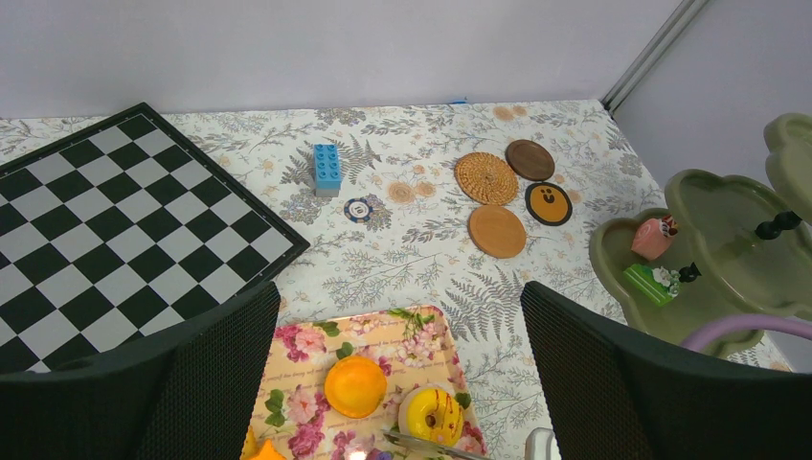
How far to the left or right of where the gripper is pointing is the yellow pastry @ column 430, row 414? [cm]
Right 2.5 cm.

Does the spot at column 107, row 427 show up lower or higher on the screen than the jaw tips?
Lower.

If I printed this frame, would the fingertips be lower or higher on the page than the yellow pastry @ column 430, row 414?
Higher.

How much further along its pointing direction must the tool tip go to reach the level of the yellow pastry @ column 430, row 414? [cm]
Approximately 4.9 cm.

